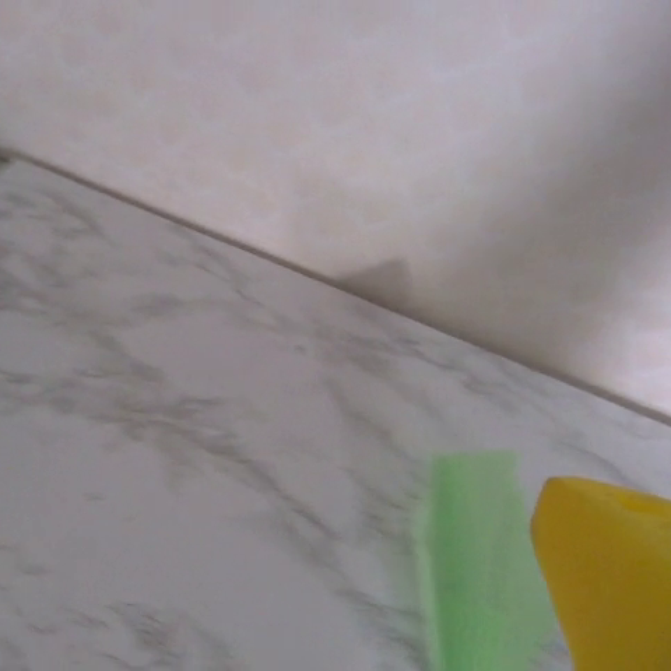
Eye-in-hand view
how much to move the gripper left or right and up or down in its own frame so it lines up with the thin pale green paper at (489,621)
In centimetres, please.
Right by 14.7 centimeters, down by 25.7 centimeters.

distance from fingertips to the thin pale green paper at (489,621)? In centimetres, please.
Roughly 32.9 centimeters.

